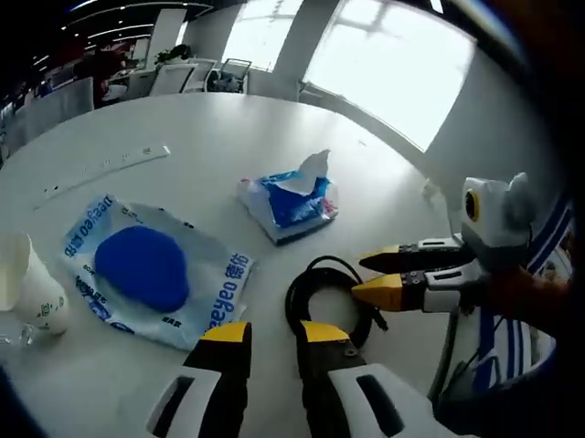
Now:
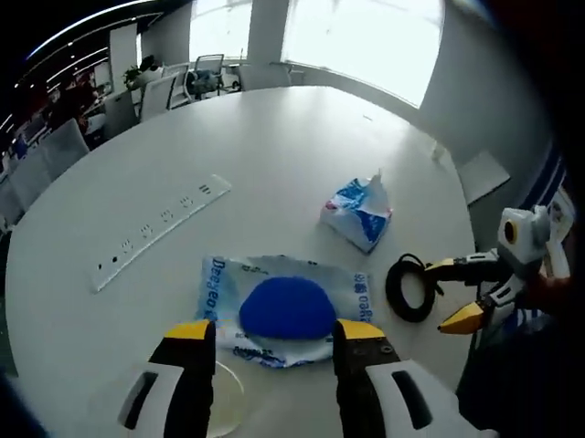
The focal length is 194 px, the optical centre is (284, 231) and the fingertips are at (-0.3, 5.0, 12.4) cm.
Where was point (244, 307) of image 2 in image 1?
[103, 244]
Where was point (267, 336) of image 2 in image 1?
[111, 282]
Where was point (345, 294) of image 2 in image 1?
[208, 271]
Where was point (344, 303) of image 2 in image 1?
[202, 281]
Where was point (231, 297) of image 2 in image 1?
[102, 232]
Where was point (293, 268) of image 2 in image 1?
[168, 225]
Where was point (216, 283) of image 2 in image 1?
[96, 216]
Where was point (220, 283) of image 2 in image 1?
[101, 218]
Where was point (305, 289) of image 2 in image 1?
[165, 248]
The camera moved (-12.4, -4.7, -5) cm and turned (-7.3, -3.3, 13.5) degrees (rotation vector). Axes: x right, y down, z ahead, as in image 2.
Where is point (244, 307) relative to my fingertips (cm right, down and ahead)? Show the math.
Same point in image 1: (103, 244)
Lens distortion: too large to triangulate
Estimated depth ≈ 19.9 cm
Right of the camera ≈ -4.4 cm
Down from the camera ≈ 8.4 cm
From the fingertips = (right, down, depth) - fingertips = (-4.4, 8.4, 19.9) - (-0.3, 5.0, 12.4) = (-4.1, 3.4, 7.5) cm
Between the fingers? no
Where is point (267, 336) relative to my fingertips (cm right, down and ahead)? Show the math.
Same point in image 1: (111, 282)
Lens distortion: too large to triangulate
Estimated depth ≈ 18.7 cm
Right of the camera ≈ -1.8 cm
Down from the camera ≈ 11.3 cm
From the fingertips = (right, down, depth) - fingertips = (-1.8, 11.3, 18.7) - (-0.3, 5.0, 12.4) = (-1.5, 6.3, 6.3) cm
Between the fingers? no
